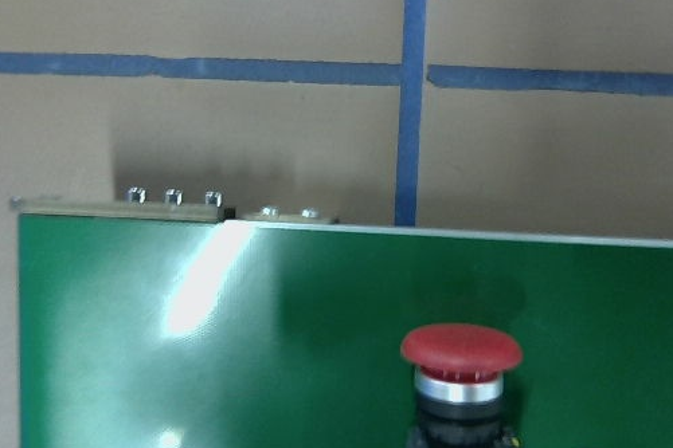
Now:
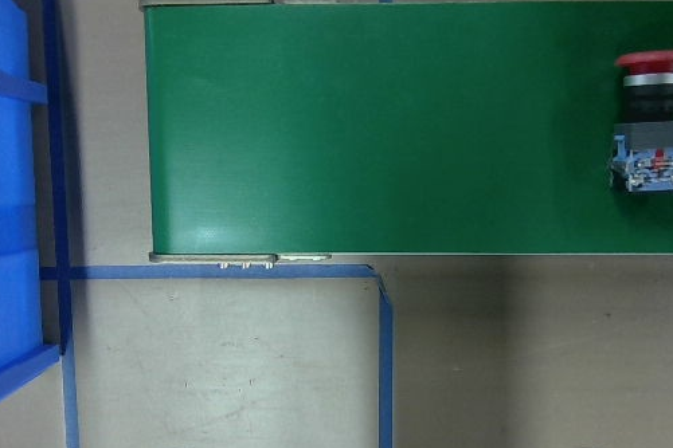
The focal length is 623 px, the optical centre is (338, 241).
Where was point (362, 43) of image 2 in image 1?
[365, 296]
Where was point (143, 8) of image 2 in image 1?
[16, 214]
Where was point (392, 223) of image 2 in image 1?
out of view
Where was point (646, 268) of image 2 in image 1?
out of view
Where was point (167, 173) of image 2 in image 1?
out of view
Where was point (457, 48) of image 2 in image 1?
[522, 315]
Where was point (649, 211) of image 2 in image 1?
out of view
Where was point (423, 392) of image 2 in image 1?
out of view
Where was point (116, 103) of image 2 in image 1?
[0, 305]
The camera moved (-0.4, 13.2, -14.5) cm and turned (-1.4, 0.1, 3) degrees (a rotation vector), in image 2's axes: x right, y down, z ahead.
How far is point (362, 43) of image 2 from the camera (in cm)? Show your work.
In image 1: (365, 296)
Lens distortion: small
With the camera's turn undone = (365, 296) rotated by (1.4, -0.1, -3) degrees = (366, 279)
Shift in y = 279 - 43 = 236 px
Pixels from centre = 279 - 241 = 38 px
Depth = (focal length * move down - pixels from centre * move ahead) / shift = (623 * 13.2 - 38 * (-14.5)) / 236 = (8223.6 - (-551)) / 236 = 8774.6 / 236 = 37.2 cm
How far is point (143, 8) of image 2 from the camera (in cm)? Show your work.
In image 1: (16, 214)
Lens distortion: small
With the camera's turn undone = (16, 214) rotated by (1.4, -0.1, -3) degrees = (13, 216)
Shift in y = 216 - 8 = 208 px
Pixels from centre = 216 - 241 = -25 px
Depth = (focal length * move down - pixels from centre * move ahead) / shift = (623 * 13.2 - (-25) * (-14.5)) / 208 = (8223.6 - 362.5) / 208 = 7861.1 / 208 = 37.8 cm
